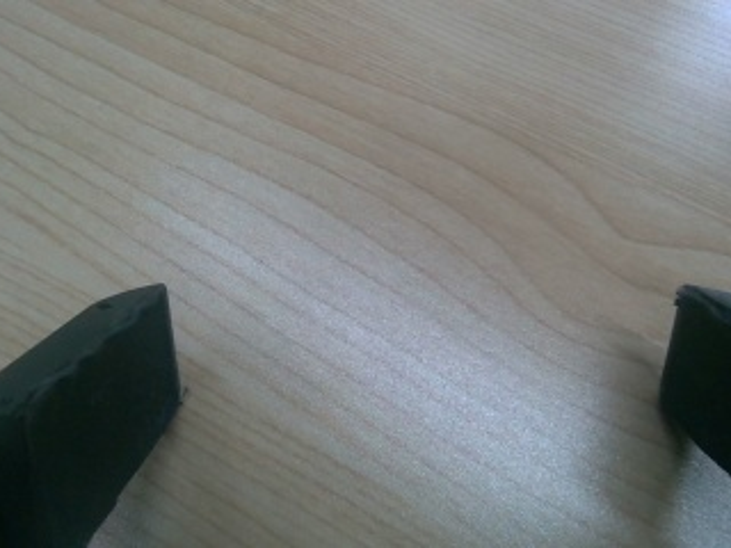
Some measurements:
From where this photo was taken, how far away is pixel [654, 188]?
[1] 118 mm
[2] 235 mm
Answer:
1
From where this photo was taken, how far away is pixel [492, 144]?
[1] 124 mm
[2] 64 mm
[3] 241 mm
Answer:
1
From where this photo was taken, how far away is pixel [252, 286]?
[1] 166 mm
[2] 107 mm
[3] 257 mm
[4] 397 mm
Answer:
2
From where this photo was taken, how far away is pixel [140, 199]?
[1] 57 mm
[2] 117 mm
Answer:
2
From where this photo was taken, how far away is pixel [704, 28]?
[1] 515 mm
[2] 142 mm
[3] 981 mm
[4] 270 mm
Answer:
2
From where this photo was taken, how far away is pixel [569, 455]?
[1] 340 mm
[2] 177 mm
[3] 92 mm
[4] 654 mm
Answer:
3
